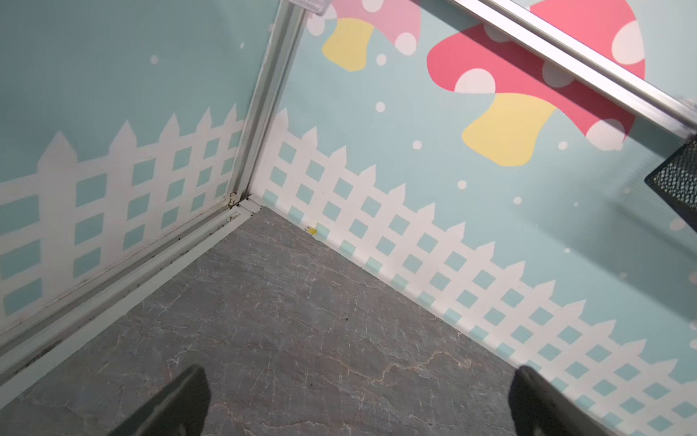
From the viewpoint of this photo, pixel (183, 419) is 87 mm away.
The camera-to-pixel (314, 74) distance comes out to 493 mm.
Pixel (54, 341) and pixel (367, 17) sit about 516 mm from each other.
